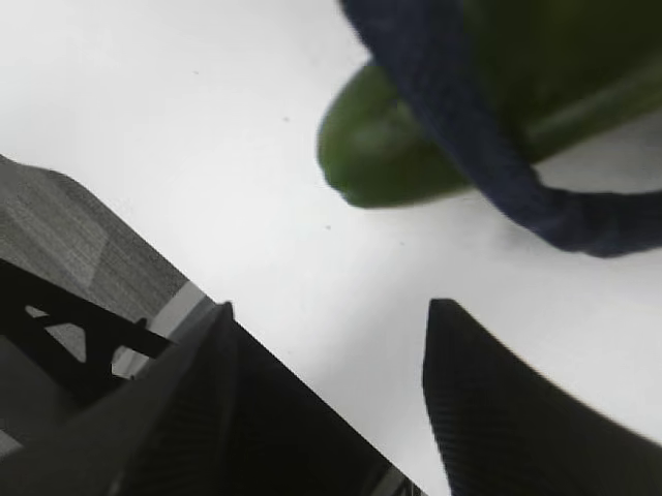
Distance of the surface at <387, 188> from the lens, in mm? Somewhere near 133 mm.
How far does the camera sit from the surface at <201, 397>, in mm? That's 92 mm.
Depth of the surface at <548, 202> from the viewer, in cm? Estimated at 11.7 cm.
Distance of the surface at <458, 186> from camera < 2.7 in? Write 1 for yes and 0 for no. 0
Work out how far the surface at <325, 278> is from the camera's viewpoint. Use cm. 20.3 cm.
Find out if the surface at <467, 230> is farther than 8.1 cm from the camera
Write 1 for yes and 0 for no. 1
